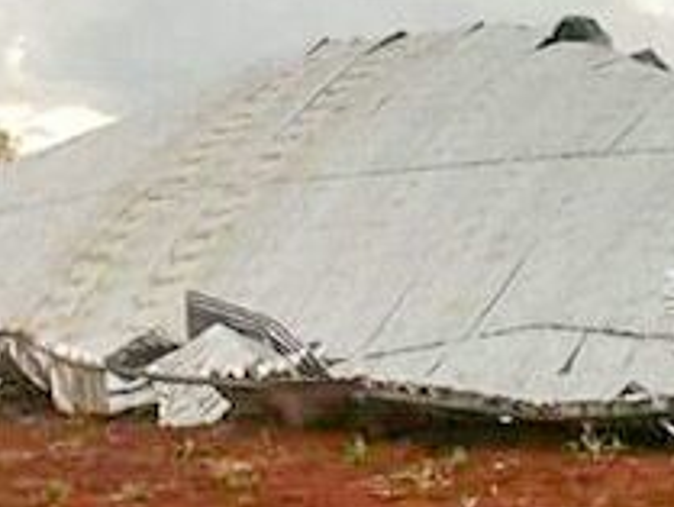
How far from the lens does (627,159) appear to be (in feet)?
30.6

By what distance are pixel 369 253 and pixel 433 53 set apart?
2315 millimetres

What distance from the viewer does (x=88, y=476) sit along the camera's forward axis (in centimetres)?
750

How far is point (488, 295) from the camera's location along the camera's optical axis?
8.72 meters

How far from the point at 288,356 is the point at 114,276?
206 centimetres

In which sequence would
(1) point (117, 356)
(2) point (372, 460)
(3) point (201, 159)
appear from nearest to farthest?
(2) point (372, 460), (1) point (117, 356), (3) point (201, 159)

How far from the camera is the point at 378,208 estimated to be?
9881 mm

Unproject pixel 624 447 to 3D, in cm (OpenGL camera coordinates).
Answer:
(102, -69, -733)

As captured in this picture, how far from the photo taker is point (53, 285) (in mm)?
10643

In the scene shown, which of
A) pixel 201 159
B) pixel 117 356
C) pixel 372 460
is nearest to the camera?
pixel 372 460

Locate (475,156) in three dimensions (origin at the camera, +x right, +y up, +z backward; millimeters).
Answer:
(662, 462, -9939)

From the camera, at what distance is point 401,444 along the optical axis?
784 cm

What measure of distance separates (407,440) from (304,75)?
14.3ft

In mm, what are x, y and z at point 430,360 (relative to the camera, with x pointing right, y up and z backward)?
(380, -433, -8454)

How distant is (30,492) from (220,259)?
10.0 ft

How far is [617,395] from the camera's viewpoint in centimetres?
758

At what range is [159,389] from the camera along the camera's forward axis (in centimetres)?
894

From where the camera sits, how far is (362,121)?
10865mm

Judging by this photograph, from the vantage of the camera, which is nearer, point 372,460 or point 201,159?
point 372,460

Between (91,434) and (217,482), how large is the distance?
5.42 feet

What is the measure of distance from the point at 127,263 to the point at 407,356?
2.36 meters

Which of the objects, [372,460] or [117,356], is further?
[117,356]
